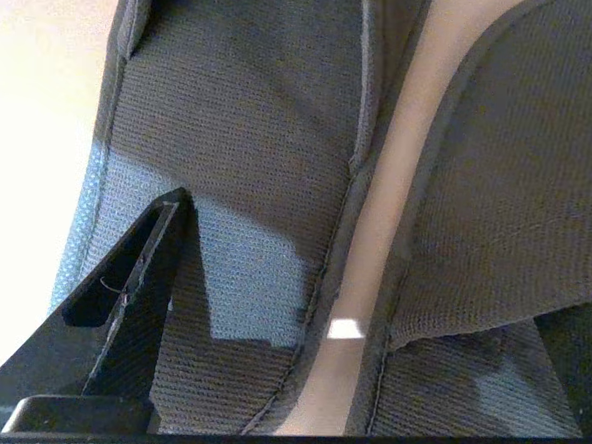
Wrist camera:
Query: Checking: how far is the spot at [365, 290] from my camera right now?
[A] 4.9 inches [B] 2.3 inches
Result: A
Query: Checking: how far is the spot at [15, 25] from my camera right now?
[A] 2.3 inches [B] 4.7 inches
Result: B
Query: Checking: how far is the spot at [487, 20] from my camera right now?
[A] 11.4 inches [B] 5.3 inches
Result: B
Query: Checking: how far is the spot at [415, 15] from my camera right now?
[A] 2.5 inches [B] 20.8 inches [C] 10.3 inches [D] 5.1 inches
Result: D
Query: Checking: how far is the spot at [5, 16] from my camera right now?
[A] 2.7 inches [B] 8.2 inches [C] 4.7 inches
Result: C
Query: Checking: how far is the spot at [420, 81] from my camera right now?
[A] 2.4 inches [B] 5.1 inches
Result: B
